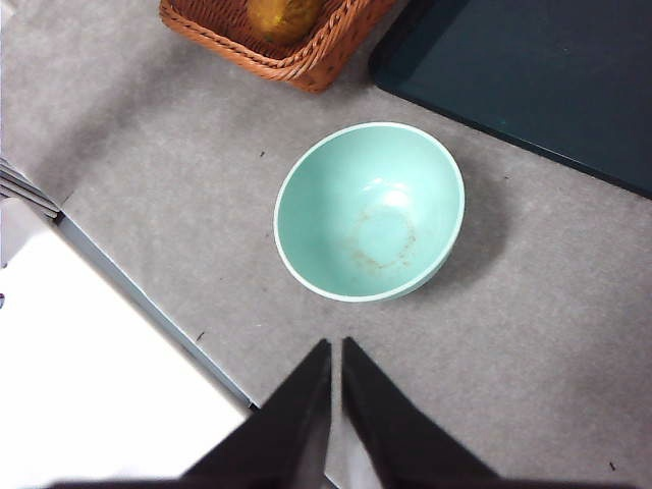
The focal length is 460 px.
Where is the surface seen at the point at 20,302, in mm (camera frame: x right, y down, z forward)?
(-283, 53, 417)

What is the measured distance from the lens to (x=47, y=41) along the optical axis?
564 millimetres

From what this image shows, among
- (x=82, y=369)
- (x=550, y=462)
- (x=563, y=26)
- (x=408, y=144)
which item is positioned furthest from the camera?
(x=82, y=369)

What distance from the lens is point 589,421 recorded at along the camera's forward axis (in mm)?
249

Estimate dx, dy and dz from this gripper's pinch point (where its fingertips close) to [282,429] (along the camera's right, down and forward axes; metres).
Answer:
(-0.010, 0.002, -0.045)

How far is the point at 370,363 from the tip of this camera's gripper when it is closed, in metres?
0.020

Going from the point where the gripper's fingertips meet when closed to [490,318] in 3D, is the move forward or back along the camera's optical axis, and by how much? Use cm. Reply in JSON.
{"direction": "forward", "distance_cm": 16.1}

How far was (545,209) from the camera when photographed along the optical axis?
0.297 m

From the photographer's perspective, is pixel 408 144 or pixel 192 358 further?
pixel 192 358

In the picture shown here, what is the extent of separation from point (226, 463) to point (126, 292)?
0.357m

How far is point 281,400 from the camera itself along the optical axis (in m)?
0.088

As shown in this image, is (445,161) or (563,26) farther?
(563,26)

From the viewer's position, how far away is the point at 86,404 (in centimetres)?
35.7

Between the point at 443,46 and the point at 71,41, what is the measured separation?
1.455 feet

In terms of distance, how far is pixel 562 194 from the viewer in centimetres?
29.7

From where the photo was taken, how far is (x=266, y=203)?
371 millimetres

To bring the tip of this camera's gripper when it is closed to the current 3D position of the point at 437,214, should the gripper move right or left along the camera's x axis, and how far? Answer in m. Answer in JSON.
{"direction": "right", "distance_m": 0.065}

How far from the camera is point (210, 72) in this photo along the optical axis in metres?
0.447

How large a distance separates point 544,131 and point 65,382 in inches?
16.06

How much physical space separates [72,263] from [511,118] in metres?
0.386

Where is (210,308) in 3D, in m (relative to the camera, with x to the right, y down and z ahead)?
(-0.095, 0.050, 0.353)

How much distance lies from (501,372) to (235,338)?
0.183m

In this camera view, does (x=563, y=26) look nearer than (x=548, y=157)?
No

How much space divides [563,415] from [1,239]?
50.7cm

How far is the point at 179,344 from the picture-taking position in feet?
1.162

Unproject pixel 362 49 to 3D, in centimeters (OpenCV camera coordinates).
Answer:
(2.4, -16.6, 39.5)

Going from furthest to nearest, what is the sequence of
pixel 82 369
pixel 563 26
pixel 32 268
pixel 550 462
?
pixel 32 268 > pixel 82 369 > pixel 563 26 > pixel 550 462
